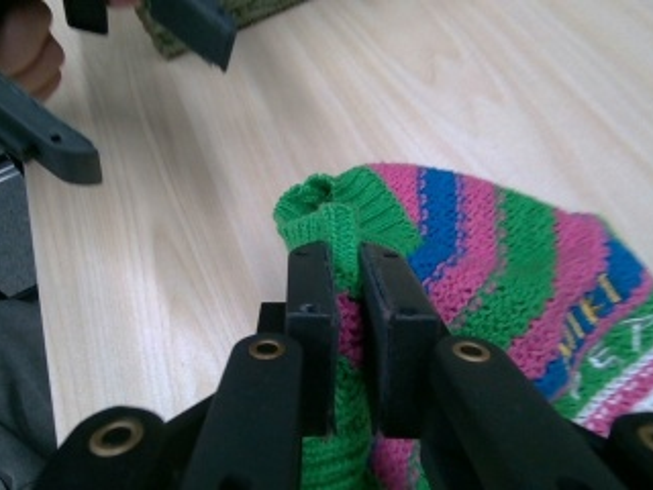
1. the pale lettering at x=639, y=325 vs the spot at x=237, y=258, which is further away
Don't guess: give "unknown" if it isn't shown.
the spot at x=237, y=258
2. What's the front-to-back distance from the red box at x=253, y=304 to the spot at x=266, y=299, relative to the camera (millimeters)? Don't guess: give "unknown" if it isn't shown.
unknown
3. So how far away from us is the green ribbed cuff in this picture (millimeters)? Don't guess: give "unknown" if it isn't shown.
121 mm
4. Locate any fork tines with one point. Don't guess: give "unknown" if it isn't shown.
unknown
